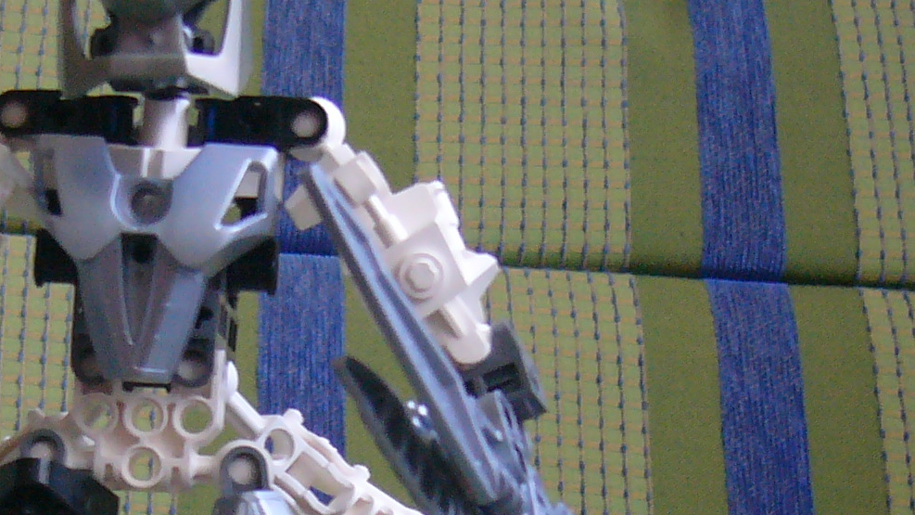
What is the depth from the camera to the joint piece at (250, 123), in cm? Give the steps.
Edges: (197, 119), (327, 125)
Actual size across the view ≈ 2.1 cm
Apparent size = √((327 − 197)² + (125 − 119)²) = 130 px
Focal length ≈ 2460 px
Distance = focal length × actual size ÷ apparent size = 2460 × 2.1 ÷ 130 = 39.7 cm
